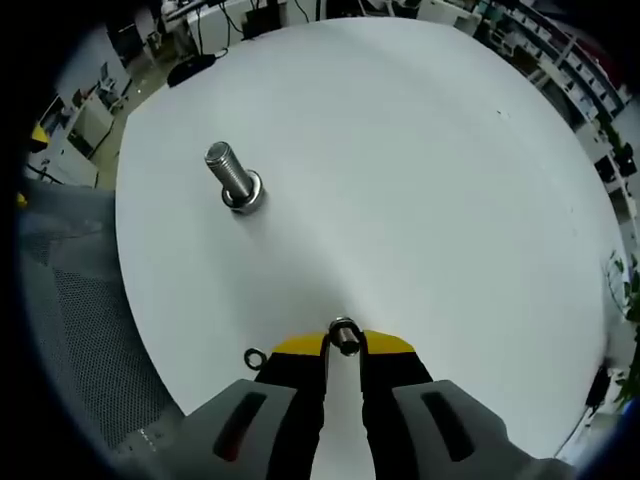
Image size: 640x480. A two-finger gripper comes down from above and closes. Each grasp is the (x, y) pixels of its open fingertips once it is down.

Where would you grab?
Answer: [[203, 190], [266, 166]]

